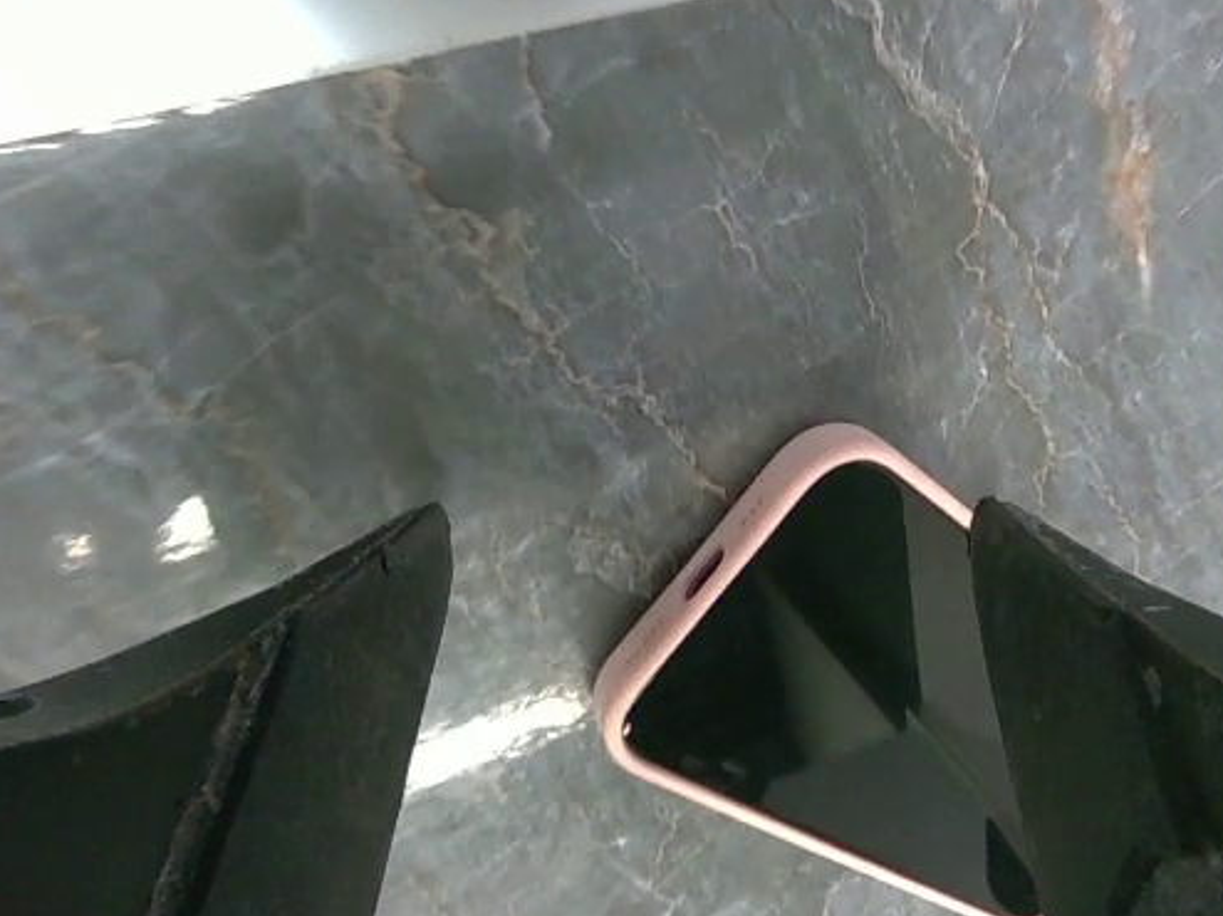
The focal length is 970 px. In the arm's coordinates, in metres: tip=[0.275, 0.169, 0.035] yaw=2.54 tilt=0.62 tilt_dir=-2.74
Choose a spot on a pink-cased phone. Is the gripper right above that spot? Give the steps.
Pink-cased phone: pixel (835, 444)
Where the gripper would land: (664, 473)
Offset right in the picture ~ 0.027 m
Offset up in the picture ~ 0.005 m
Picture right, in the arm's axes = (cos(yaw), sin(yaw)) = (cos(2.54), sin(2.54)) = (-0.824, 0.566)
Picture up, in the arm's axes = (-sin(yaw), cos(yaw)) = (-0.566, -0.824)
Move = offset right * picture right + offset up * picture up = 0.027 * (-0.824, 0.566) + 0.005 * (-0.566, -0.824) = (-0.025, 0.011) m
Target = tip + move = (0.275, 0.169) + (-0.025, 0.011) = (0.250, 0.180) m
Length of the move = sqrt((-0.025)**2 + 0.011**2) = 0.027 m
Lined up (within 0.02 m)? 0.027 >= 0.02, so no
